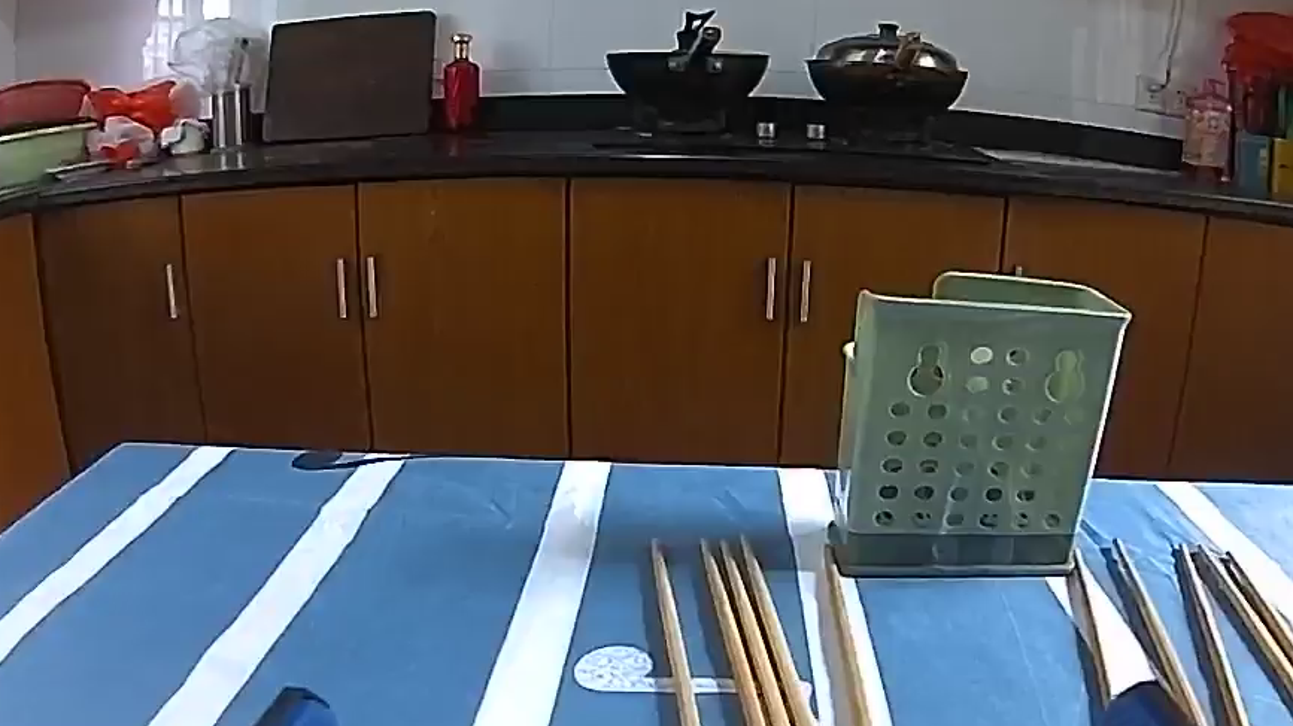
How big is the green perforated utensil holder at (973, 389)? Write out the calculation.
Real size ≈ 15.5 cm
Edges: (967, 571), (993, 277)
Size in the image = √((993 - 967)² + (571 - 277)²) = 295 px
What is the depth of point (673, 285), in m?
1.565
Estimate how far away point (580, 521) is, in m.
0.500
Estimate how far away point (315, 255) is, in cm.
151.7
